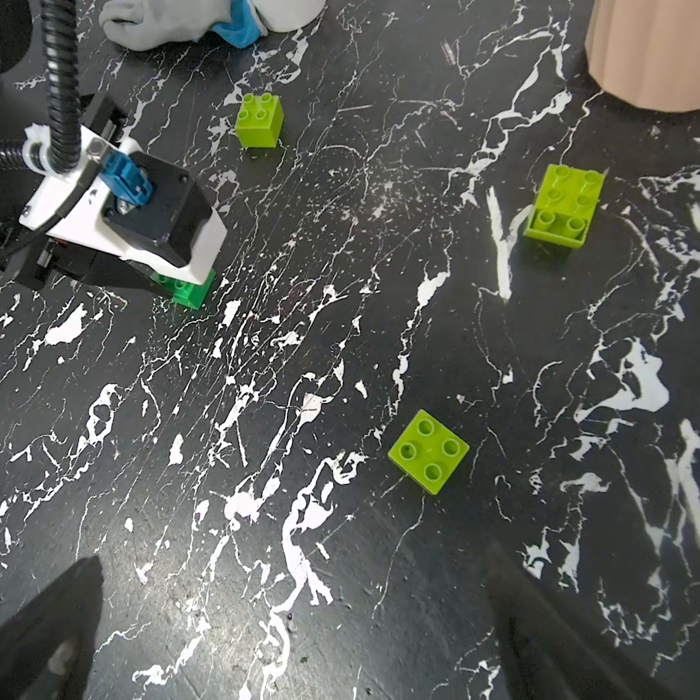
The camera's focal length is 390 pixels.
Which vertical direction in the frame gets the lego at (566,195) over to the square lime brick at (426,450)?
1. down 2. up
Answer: 1
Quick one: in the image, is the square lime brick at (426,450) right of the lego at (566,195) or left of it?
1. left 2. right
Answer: 1
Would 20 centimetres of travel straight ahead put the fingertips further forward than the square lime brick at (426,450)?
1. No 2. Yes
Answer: 2
